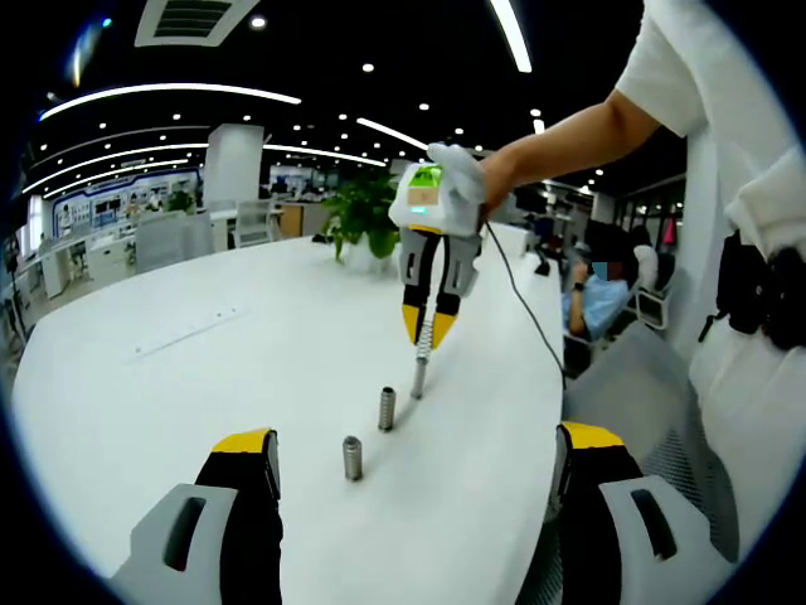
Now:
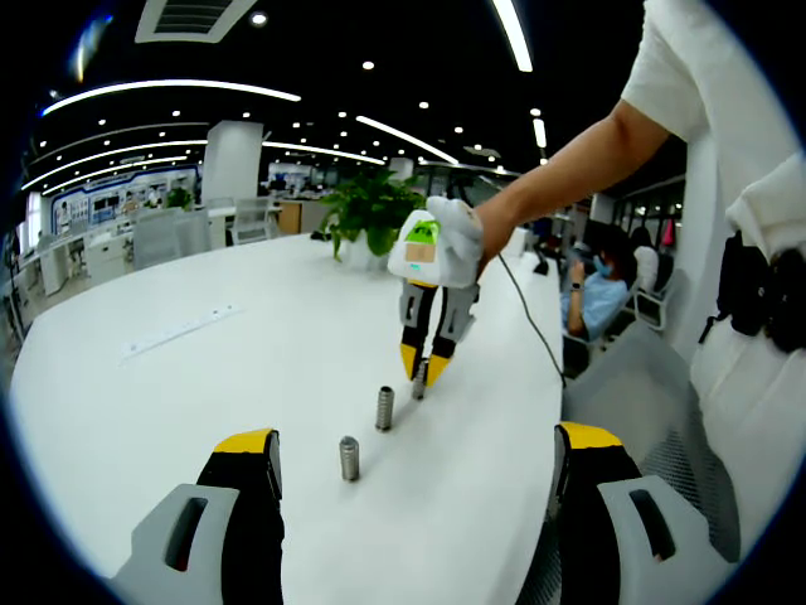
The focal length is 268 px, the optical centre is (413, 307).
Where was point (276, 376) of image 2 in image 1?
[279, 377]
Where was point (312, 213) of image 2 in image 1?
[314, 216]
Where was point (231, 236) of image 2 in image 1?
[233, 239]
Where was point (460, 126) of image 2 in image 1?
[460, 127]
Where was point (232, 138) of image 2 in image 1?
[233, 141]
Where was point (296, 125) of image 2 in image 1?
[297, 128]
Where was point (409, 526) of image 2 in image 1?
[412, 524]
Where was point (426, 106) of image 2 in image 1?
[426, 108]
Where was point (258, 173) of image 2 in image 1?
[260, 176]
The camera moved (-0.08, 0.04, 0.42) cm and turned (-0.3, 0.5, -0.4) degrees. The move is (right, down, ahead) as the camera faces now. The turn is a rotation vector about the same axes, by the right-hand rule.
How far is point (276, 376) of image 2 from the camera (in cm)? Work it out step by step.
In image 1: (279, 377)
Lens distortion: too large to triangulate
Depth by eye: about 32.3 cm
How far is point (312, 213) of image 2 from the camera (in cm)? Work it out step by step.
In image 1: (314, 216)
Lens distortion: too large to triangulate
Depth by eye: about 417.9 cm
